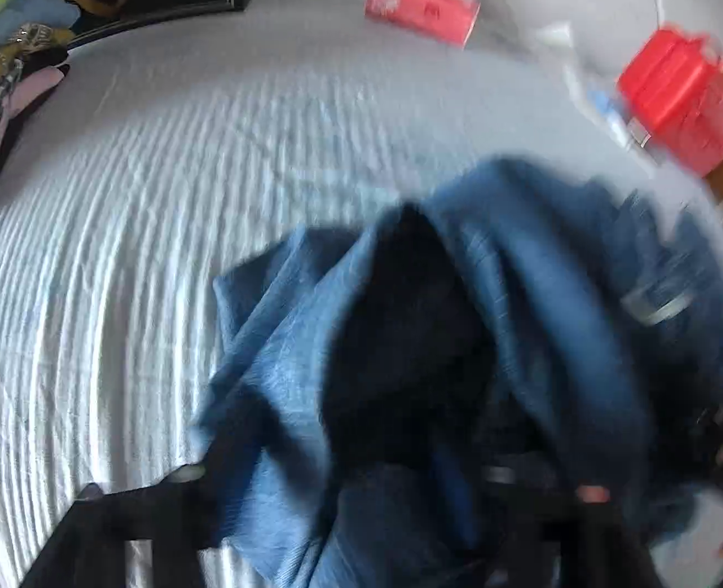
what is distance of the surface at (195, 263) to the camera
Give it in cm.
14.7 cm
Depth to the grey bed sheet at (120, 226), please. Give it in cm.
14.6 cm
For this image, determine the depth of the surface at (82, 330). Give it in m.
0.122 m
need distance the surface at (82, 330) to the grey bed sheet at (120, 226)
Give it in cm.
5.9 cm
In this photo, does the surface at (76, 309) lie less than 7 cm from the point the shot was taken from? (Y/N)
N
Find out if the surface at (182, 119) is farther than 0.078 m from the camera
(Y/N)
Y
